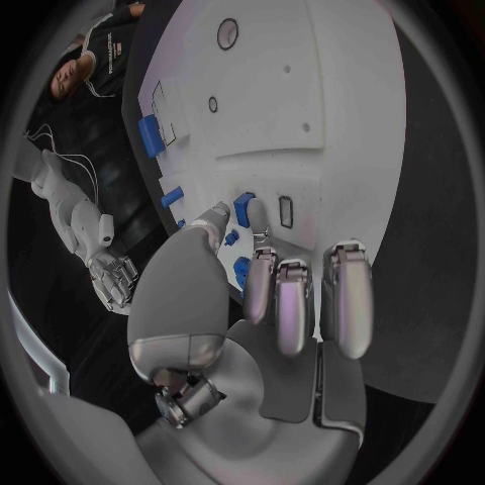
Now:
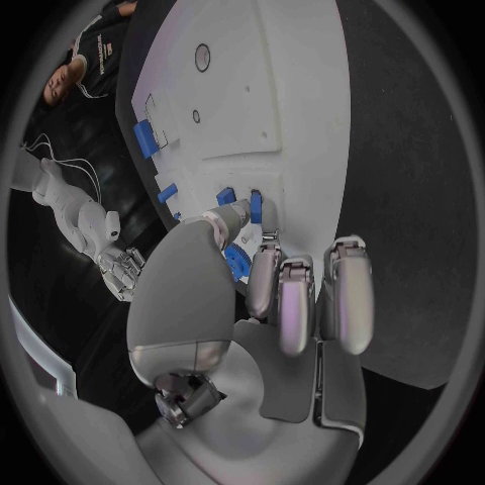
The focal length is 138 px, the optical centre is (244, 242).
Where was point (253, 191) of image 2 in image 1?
[281, 198]
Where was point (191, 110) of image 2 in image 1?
[207, 98]
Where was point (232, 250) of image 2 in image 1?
[244, 265]
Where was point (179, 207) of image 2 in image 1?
[184, 214]
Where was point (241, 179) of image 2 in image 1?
[267, 183]
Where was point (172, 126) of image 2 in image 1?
[182, 119]
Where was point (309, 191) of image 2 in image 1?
[353, 202]
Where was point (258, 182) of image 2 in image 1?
[289, 187]
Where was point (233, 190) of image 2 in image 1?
[255, 196]
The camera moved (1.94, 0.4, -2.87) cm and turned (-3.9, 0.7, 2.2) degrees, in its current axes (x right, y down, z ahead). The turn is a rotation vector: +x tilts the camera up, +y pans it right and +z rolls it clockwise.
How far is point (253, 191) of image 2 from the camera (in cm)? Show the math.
In image 1: (281, 198)
Lens distortion: too large to triangulate
Depth by eye: about 13.4 cm
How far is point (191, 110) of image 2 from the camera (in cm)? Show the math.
In image 1: (207, 98)
Lens distortion: too large to triangulate
Depth by eye: about 12.2 cm
